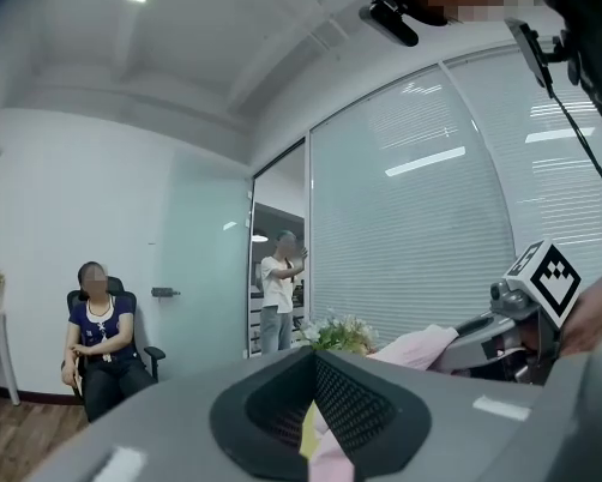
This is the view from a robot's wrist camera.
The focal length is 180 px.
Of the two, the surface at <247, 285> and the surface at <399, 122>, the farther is the surface at <247, 285>.
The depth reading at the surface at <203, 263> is 1.6 meters.
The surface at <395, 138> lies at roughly 1.0 meters from the camera.
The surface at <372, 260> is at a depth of 0.9 meters.
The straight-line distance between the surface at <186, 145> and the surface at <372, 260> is 2.1 meters.
